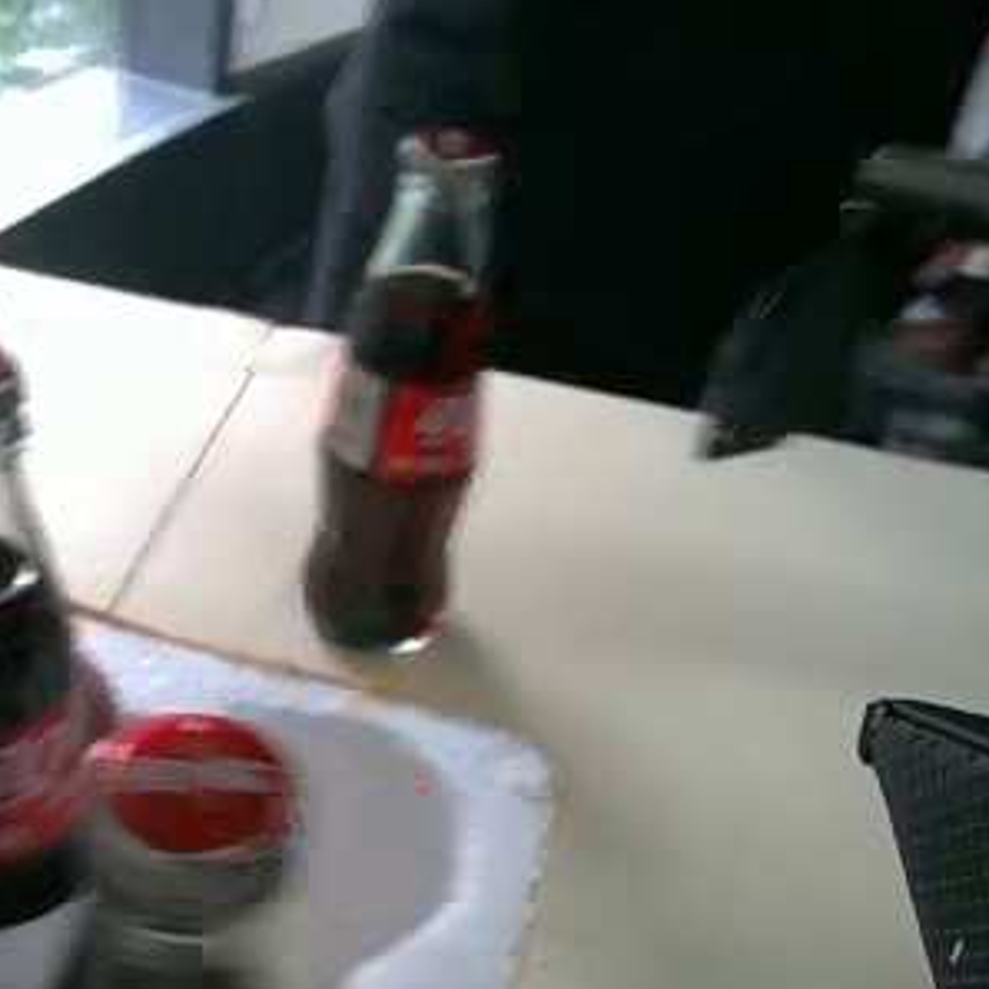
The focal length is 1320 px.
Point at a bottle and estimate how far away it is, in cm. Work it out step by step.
Location: (399, 429)
Edges: (371, 648), (443, 132)
Size in the image = √((443 - 371)² + (648 - 132)²) = 521 px
Real size ≈ 17.2 cm
Distance = focal length · real size / size in the image = 1320 · 17.2 / 521 = 43.6 cm
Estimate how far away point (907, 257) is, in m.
0.230
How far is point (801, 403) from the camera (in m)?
0.206
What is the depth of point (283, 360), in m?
0.654
